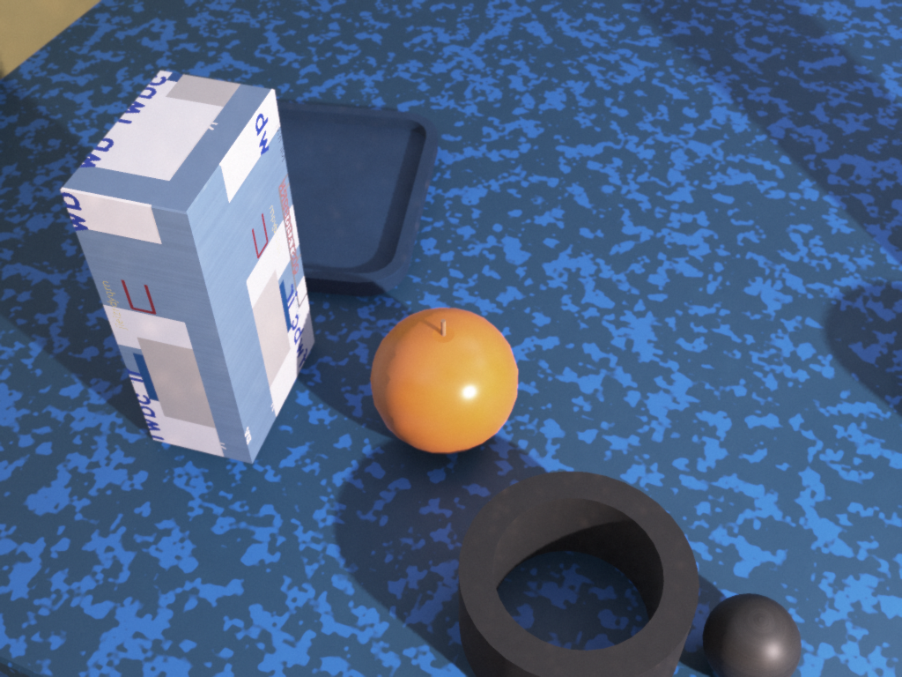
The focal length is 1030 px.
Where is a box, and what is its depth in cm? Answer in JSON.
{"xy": [198, 259], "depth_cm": 44.7}
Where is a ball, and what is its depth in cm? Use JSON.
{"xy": [751, 638], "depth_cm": 44.6}
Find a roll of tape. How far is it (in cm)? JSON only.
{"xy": [583, 528], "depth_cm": 50.5}
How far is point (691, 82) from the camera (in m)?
0.796
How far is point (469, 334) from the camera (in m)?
0.526
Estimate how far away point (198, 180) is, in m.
0.441
